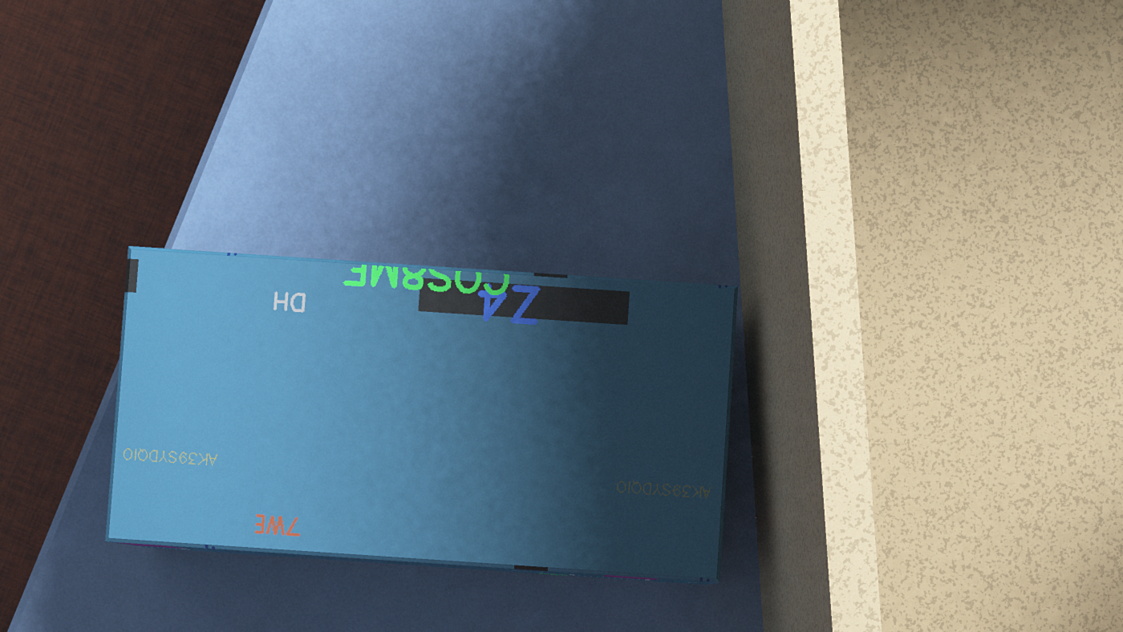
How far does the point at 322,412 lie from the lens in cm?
71.3

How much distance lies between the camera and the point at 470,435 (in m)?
0.712

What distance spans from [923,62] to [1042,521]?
0.113 m

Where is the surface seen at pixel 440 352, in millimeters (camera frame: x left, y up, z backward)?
(26, -8, -714)

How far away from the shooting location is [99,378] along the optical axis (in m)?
1.470

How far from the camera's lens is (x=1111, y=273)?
78.7 cm

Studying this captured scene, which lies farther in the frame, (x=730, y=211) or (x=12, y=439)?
(x=12, y=439)

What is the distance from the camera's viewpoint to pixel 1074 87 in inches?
31.16

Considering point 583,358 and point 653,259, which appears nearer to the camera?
point 583,358

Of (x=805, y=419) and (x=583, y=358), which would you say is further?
(x=583, y=358)

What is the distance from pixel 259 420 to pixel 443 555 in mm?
49

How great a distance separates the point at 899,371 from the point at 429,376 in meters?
0.131

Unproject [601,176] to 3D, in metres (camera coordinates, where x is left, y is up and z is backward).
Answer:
(-0.010, 0.034, -0.793)

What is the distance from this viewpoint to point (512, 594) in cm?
78.5

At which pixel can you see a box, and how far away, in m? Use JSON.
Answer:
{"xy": [423, 415], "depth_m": 0.712}

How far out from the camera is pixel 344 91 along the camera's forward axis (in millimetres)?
795

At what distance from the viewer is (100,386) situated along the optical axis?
4.822ft

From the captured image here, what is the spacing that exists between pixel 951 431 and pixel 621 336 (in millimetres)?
109
